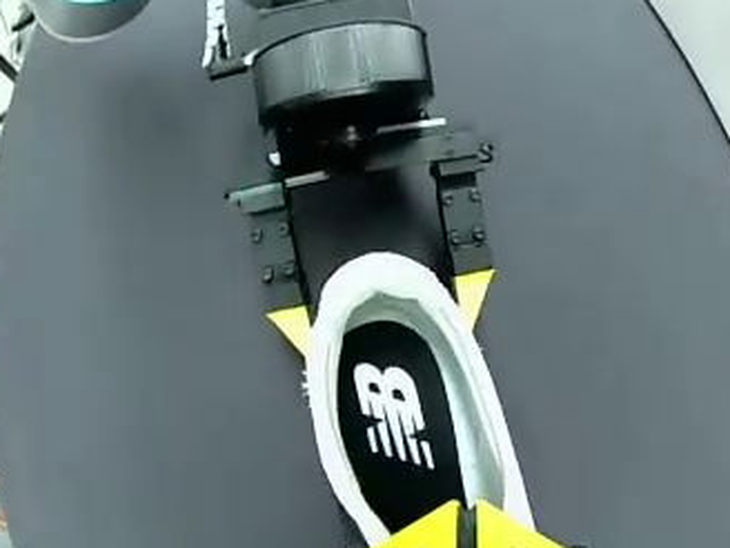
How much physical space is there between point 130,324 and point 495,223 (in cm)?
25.8

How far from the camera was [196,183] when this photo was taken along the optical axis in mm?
324

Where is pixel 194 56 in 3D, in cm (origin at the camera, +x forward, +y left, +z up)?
(36.3, 15.8, 19.1)

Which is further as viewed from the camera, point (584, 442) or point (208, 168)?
point (208, 168)

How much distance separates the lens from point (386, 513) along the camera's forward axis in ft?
0.697

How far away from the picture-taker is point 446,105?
0.321 meters

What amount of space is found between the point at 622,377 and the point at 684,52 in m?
0.309

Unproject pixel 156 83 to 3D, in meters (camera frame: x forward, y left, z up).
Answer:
(0.360, 0.190, 0.168)

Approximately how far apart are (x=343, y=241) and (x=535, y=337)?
0.440 feet

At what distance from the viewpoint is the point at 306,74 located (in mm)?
146

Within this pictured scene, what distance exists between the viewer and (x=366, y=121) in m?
0.177

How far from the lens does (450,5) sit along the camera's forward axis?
35.2 centimetres

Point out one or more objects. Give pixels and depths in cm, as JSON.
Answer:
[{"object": "black insole", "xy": [395, 413], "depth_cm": 22.4}]

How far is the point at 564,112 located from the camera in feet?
1.024

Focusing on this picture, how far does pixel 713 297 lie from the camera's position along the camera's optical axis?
26.3cm

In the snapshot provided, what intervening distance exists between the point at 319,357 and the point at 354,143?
0.100 m

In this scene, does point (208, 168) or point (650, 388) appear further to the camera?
point (208, 168)

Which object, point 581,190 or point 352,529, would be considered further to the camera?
point 581,190
